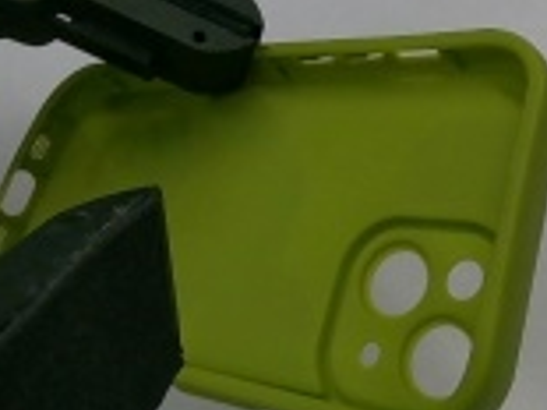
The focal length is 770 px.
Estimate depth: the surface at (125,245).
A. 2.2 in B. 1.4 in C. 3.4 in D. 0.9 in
C.

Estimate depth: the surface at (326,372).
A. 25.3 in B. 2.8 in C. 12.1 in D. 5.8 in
D.

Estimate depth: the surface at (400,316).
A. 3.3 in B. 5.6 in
B.

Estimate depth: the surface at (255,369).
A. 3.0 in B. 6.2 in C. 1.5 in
B.

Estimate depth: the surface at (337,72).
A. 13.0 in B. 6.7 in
B.

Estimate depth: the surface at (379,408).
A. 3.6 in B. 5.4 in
B.

